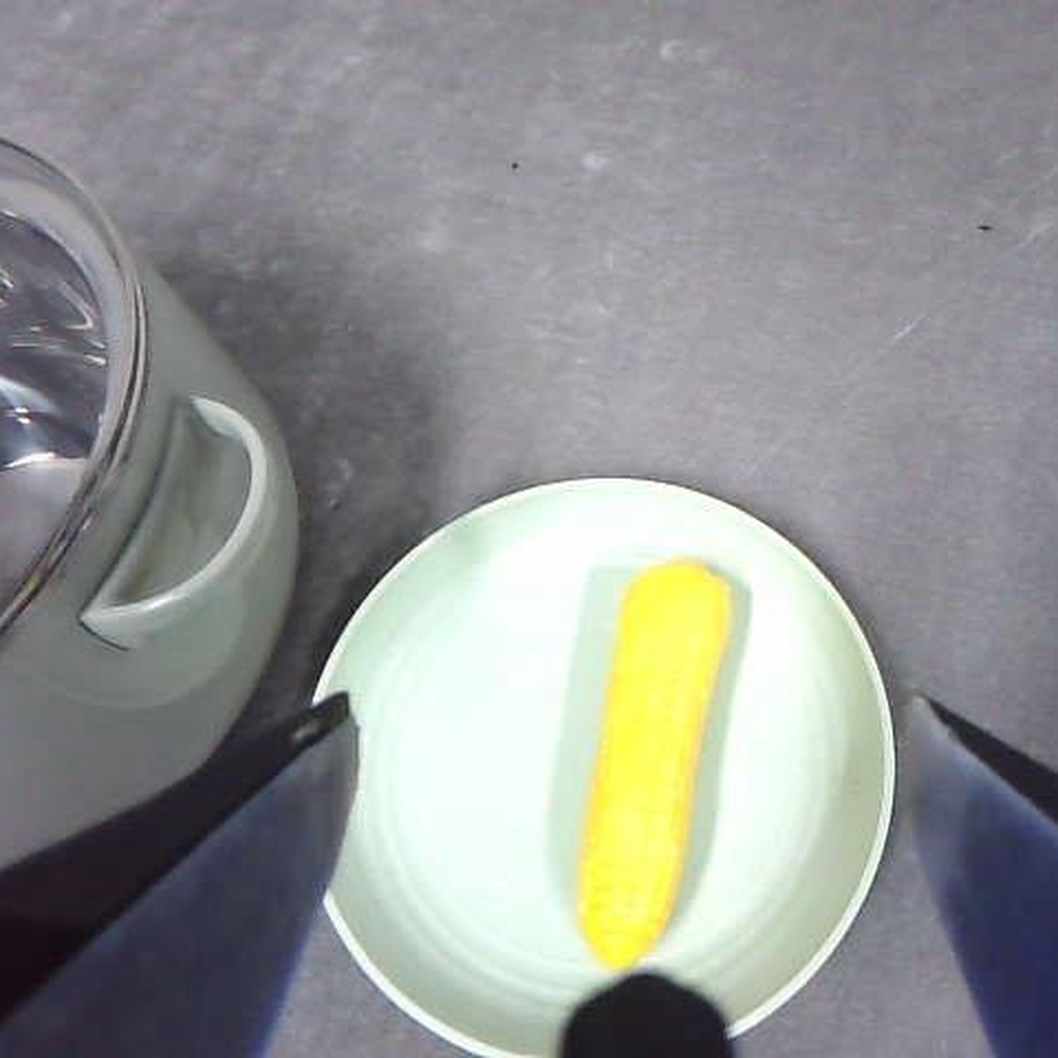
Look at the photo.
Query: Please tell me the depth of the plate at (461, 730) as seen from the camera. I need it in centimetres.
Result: 36 centimetres, roughly.
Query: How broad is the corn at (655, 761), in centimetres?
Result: It measures about 3 centimetres.
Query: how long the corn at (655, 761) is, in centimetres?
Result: Maybe 13 centimetres.
